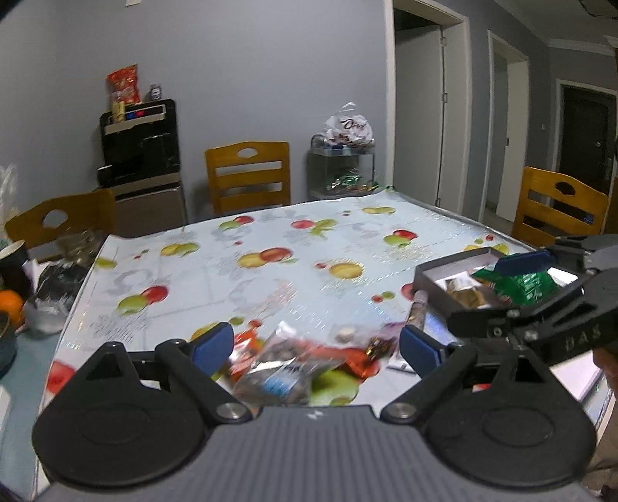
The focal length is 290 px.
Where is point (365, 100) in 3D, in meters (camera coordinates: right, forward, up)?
(0.328, 1.592, 0.984)

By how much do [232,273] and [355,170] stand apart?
52.61 inches

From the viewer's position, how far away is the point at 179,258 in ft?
1.712

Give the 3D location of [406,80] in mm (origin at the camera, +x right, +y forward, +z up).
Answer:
(915, 2321, 1740)

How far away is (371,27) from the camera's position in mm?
1376

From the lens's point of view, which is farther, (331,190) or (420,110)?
(420,110)

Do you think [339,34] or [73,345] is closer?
[73,345]

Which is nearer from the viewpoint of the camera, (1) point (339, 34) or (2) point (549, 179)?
(2) point (549, 179)

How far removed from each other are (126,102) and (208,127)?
0.476 metres

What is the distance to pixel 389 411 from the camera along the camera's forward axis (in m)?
0.059

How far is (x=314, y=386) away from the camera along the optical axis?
0.267m

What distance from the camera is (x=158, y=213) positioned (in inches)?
41.09

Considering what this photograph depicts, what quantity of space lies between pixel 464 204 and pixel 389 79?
1.361 meters

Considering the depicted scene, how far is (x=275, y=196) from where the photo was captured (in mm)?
1452

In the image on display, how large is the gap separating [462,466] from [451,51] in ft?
9.287

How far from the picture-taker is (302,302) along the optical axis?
0.398 meters

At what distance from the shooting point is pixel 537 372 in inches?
2.54
